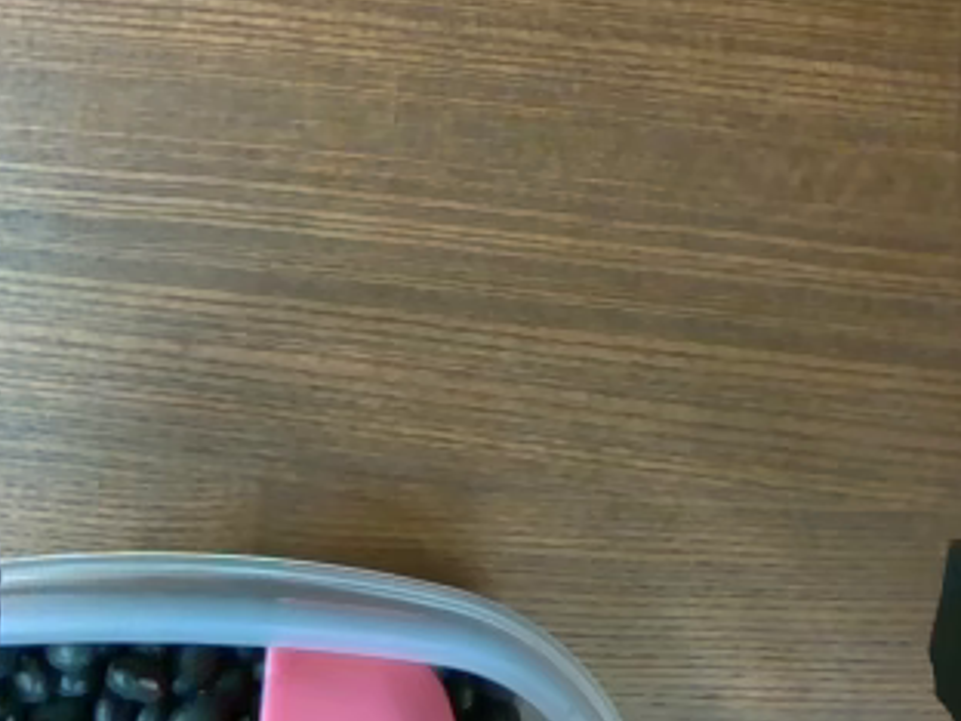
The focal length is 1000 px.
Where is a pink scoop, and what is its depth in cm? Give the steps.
Position in the image: (352, 710)
Opposite edges: (263, 708), (451, 708)
Size in pixels = 451 - 263 = 188 px
Physical size ≈ 3.3 cm
Distance = focal length * physical size / size in pixels = 1000 * 3.3 / 188 = 17.6 cm
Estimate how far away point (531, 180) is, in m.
0.25
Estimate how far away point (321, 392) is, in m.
0.24
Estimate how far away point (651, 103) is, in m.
0.25
